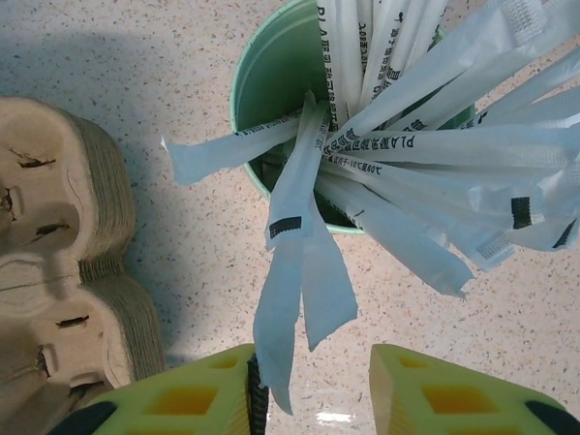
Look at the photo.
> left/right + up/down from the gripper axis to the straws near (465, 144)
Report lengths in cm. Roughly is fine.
right by 5 cm and up by 4 cm
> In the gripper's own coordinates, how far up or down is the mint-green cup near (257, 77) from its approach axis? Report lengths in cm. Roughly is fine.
up by 5 cm
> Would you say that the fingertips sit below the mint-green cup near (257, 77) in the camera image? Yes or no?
yes
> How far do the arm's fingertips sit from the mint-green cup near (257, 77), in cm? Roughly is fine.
14 cm
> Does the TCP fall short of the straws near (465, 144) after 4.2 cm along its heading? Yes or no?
yes
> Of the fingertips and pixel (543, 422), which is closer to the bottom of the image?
pixel (543, 422)
